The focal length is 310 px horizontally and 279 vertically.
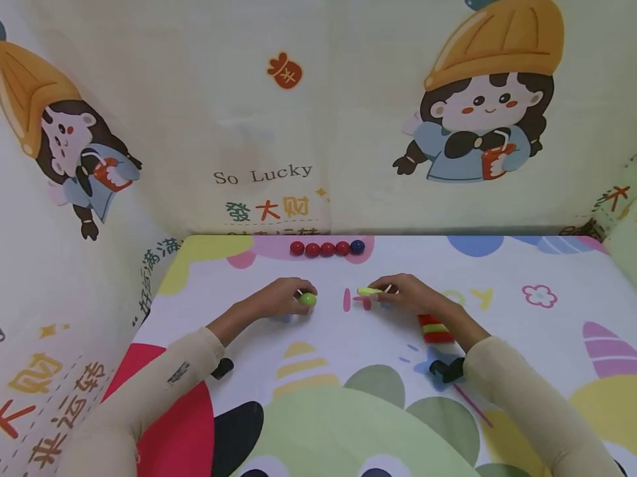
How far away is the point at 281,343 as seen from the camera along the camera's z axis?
0.586 meters

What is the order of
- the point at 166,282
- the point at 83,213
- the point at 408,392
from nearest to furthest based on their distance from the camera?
the point at 408,392
the point at 83,213
the point at 166,282

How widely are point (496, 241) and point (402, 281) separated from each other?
12.86 inches

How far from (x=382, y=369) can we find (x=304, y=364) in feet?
0.450

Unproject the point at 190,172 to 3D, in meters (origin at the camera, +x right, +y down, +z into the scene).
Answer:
(-0.277, -0.159, 0.664)

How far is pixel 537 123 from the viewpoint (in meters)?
0.576

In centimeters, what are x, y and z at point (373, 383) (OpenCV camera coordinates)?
(9.4, 27.4, 52.2)

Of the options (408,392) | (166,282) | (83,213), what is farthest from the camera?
(166,282)

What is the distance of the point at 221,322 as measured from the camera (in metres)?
0.473

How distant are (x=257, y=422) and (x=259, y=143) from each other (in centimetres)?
54.7

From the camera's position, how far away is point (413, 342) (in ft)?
1.856

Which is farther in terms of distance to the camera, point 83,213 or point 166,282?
point 166,282

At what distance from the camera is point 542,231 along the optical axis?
0.760 metres

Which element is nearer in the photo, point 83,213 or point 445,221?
point 83,213

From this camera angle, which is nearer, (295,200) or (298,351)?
(298,351)

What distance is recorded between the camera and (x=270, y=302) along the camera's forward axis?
1.660 ft

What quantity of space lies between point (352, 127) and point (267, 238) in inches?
14.35

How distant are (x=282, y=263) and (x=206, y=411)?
344 mm

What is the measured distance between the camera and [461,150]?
606 mm

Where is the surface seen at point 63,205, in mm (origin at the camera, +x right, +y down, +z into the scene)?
(-430, -62, 517)

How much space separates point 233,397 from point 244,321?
0.527ft

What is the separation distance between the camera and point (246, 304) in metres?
0.501

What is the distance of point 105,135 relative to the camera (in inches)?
24.38
